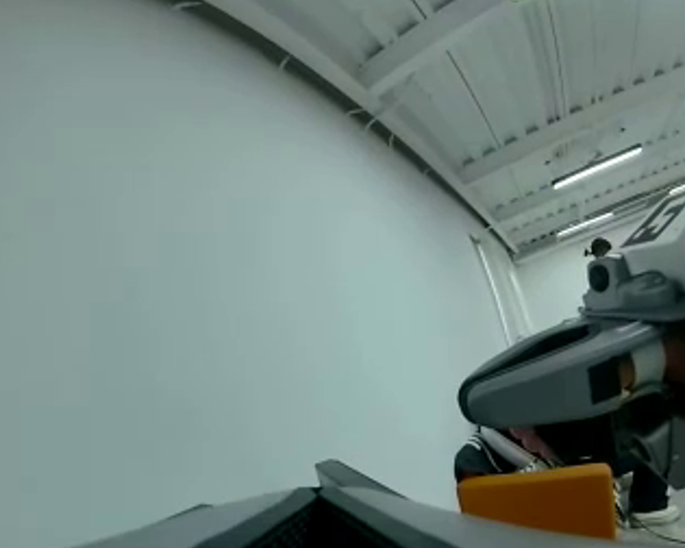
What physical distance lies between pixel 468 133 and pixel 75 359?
2.964 metres

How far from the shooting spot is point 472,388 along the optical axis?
0.524 feet

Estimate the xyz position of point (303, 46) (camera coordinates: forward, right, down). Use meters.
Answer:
(1.486, -0.161, -1.118)

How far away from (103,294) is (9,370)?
0.210 meters

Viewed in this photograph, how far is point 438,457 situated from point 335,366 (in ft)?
2.000

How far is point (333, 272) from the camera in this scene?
1093mm

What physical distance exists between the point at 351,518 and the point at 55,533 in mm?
527

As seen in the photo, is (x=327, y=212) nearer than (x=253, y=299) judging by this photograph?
No

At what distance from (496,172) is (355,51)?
6.627 ft

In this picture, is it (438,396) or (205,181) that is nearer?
(205,181)

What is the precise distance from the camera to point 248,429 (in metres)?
0.601

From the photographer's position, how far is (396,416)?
101.0 cm

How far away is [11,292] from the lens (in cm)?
37.1

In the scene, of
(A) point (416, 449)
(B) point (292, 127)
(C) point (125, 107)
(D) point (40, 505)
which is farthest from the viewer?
(B) point (292, 127)

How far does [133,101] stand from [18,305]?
665mm

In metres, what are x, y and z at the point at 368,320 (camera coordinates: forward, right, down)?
(1.121, 0.091, 0.159)

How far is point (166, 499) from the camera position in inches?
16.24

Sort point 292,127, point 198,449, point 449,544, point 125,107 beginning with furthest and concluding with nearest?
point 292,127, point 125,107, point 198,449, point 449,544

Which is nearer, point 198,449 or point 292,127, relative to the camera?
point 198,449

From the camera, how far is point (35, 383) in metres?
0.346

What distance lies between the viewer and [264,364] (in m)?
0.710

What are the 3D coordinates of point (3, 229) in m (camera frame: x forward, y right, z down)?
(0.395, -0.567, -0.106)

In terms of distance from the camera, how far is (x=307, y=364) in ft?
2.679
